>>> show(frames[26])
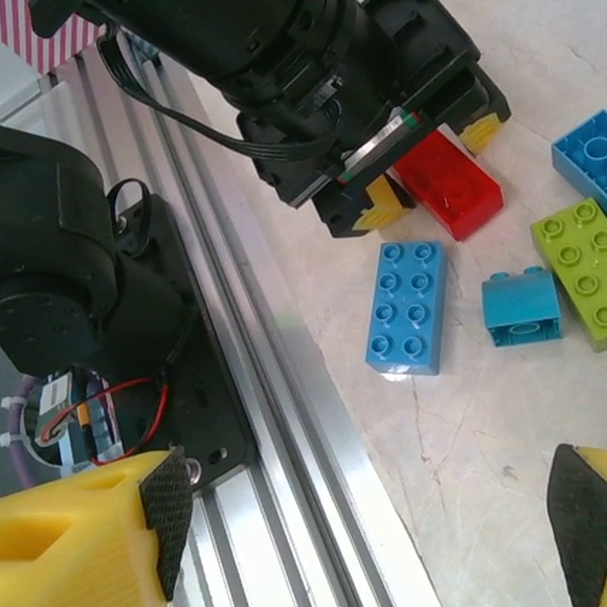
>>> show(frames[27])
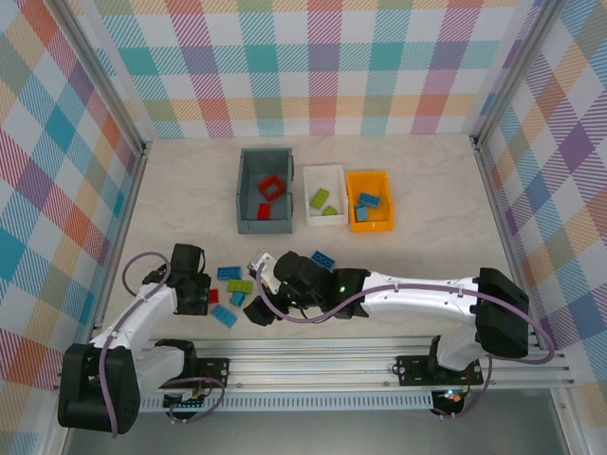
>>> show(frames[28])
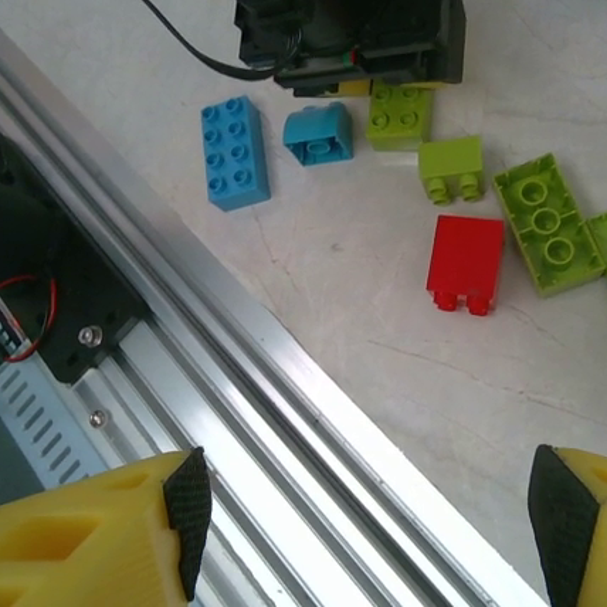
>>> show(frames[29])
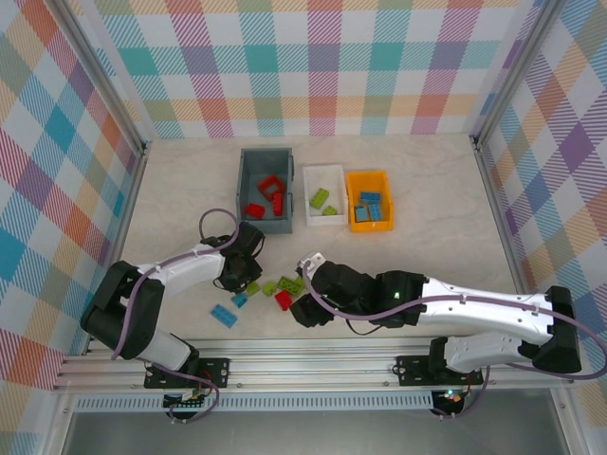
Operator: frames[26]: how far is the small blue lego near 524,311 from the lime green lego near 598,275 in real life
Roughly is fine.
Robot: I get 38 millimeters.
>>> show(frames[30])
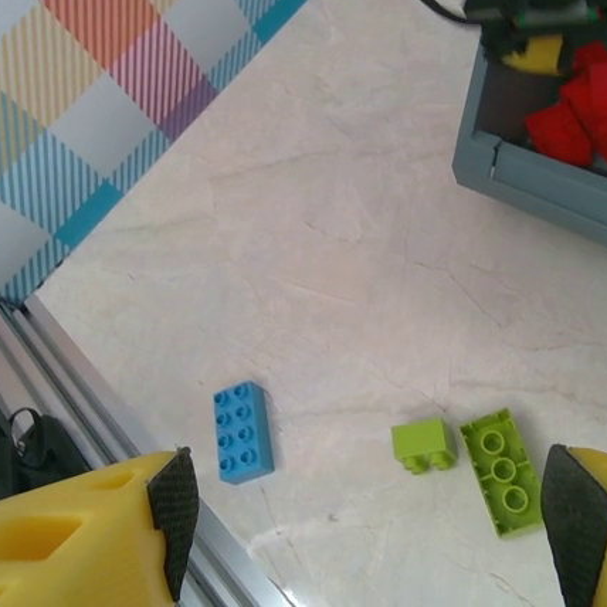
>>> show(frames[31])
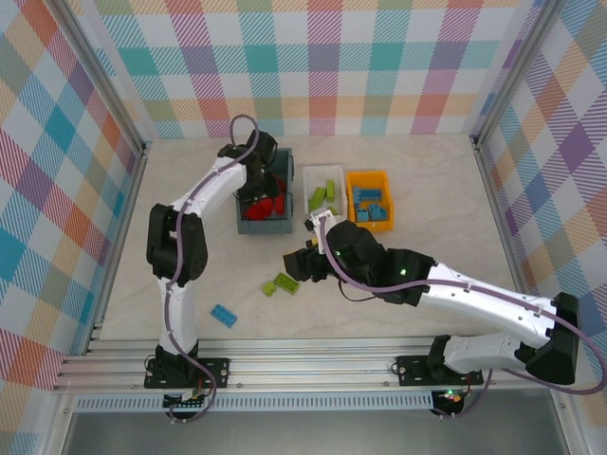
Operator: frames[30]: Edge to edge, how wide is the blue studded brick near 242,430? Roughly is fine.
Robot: The blue studded brick near 242,430: about 37 millimeters.
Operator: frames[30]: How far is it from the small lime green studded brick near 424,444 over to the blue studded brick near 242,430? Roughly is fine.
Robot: approx 134 millimeters
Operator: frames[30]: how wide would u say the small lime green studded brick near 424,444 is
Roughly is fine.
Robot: My estimate is 35 millimeters.
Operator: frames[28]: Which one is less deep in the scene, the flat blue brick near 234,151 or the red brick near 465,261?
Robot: The red brick is in front.
